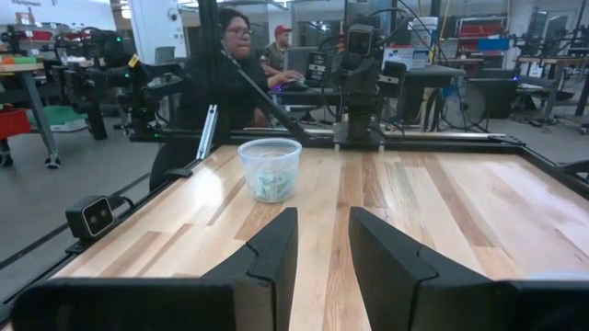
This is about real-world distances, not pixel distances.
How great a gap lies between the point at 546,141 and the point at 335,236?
3.80 metres

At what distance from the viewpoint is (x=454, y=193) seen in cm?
51.6

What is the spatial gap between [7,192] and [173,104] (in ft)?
8.62

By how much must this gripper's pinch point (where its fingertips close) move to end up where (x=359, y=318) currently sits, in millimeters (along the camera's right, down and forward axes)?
(50, 126, 175)

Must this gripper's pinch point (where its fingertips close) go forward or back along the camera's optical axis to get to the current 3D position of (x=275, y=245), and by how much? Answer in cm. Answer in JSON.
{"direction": "back", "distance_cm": 3.5}

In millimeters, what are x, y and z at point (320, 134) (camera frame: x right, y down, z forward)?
(65, -86, 781)

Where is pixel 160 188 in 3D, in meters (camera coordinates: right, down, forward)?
(-0.256, 0.039, 0.565)

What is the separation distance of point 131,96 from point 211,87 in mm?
245

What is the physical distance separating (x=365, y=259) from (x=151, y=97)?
853 millimetres

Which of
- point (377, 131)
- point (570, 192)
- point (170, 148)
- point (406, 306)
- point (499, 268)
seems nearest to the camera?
point (406, 306)

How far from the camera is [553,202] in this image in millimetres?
478

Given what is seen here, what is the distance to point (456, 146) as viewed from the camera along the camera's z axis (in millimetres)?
712

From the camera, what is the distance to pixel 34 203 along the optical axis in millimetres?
2269

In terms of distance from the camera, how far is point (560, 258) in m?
0.35

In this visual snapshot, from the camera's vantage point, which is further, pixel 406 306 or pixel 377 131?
pixel 377 131

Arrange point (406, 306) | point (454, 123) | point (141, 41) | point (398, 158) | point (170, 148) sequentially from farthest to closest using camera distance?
point (454, 123), point (141, 41), point (170, 148), point (398, 158), point (406, 306)

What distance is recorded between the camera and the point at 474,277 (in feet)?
0.20

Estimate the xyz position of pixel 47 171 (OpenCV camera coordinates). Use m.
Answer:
(-2.427, 0.038, 2.890)

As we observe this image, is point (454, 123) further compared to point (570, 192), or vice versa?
point (454, 123)

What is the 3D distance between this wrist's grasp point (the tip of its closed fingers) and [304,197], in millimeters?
411

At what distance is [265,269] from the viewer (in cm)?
6.2

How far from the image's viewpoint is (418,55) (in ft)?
4.02

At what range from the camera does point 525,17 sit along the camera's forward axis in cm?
321.7

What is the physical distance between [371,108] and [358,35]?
20.1 centimetres

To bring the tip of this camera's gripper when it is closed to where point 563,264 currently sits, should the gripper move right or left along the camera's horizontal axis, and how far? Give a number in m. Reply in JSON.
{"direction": "right", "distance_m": 0.303}

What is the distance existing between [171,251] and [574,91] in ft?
16.44

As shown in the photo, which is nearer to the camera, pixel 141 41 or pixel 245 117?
pixel 245 117
